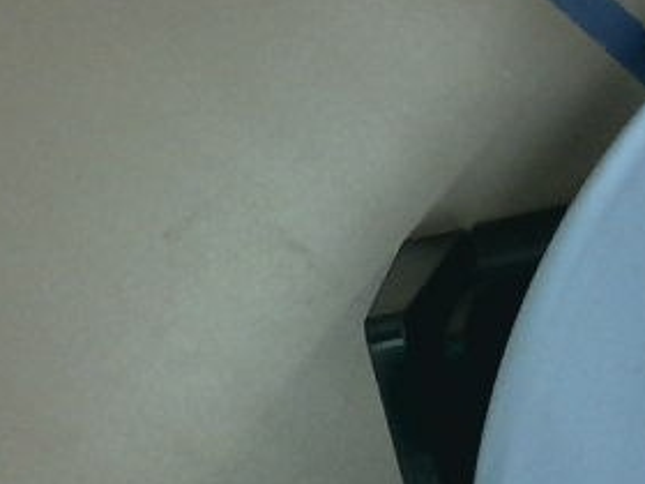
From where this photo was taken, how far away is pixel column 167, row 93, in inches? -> Its depth is about 10 in.
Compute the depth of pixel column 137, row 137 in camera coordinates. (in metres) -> Roughly 0.27 m from the viewpoint.
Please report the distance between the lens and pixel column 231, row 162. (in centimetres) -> I'd estimate 26 cm.
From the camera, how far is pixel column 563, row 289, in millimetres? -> Roughly 174 mm from the viewpoint.
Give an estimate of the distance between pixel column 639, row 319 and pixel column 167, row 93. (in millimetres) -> Estimated: 132 mm.
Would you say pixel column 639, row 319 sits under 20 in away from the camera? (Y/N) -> Y.
